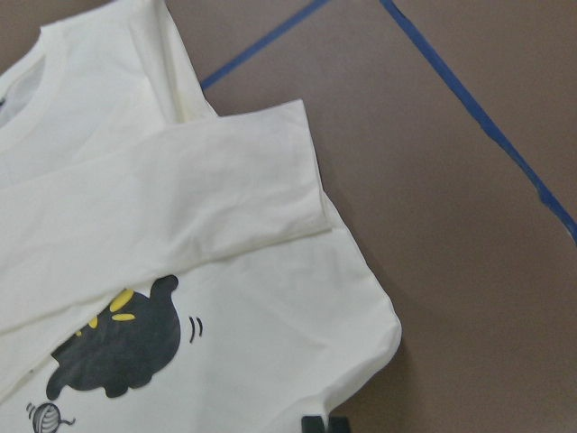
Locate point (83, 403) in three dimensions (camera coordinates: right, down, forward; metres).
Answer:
(-0.186, 0.170, 0.374)

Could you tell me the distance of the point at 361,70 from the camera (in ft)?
1.216

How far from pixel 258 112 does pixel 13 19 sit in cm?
34.9

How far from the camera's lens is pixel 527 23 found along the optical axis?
34.2 centimetres

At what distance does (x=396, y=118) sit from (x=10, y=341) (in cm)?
42.2

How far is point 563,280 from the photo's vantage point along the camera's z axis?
301 millimetres

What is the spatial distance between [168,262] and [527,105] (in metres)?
0.330

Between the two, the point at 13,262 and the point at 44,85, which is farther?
the point at 44,85

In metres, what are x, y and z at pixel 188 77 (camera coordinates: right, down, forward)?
(-0.096, -0.131, 0.396)

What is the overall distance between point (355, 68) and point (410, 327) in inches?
8.92

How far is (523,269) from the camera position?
0.309 meters

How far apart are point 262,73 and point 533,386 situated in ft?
1.108

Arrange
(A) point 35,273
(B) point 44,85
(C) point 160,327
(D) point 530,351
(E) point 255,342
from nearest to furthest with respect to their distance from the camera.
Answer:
(D) point 530,351 → (E) point 255,342 → (C) point 160,327 → (A) point 35,273 → (B) point 44,85

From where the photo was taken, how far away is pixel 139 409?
1.176ft

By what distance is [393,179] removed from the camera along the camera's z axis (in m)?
0.345

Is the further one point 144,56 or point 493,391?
point 144,56

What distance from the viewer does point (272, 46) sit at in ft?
1.302

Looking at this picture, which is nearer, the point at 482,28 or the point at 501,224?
the point at 501,224

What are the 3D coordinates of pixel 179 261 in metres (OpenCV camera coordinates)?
(-0.099, 0.042, 0.378)

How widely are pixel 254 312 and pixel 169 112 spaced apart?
205 mm

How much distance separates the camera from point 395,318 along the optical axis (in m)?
0.316

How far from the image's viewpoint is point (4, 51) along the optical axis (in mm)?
486

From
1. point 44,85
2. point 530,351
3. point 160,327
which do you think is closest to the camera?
point 530,351
